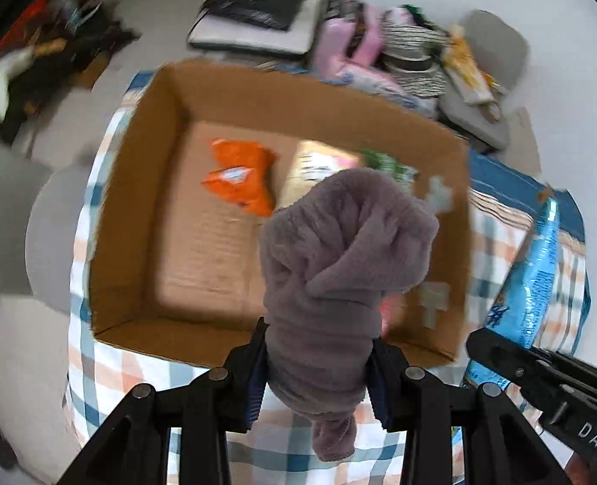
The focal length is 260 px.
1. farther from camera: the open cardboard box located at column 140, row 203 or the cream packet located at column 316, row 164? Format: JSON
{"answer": "cream packet"}
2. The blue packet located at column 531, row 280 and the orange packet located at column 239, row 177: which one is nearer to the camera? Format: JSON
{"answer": "blue packet"}
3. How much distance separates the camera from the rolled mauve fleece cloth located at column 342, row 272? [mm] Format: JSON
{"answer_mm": 85}
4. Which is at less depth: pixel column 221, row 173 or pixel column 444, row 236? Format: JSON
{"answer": "pixel column 221, row 173"}
